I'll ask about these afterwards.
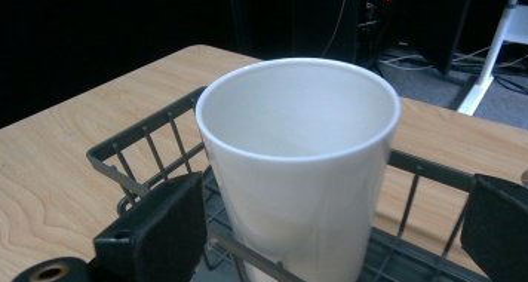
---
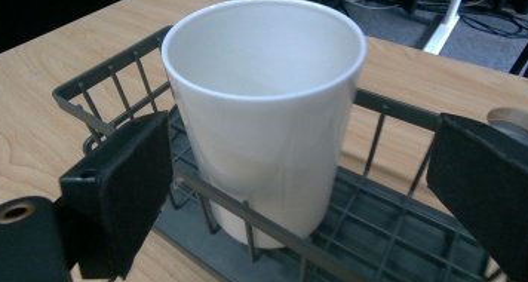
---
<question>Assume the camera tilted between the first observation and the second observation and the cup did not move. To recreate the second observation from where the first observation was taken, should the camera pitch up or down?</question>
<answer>Down</answer>
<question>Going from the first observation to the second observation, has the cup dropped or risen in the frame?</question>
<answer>Risen</answer>
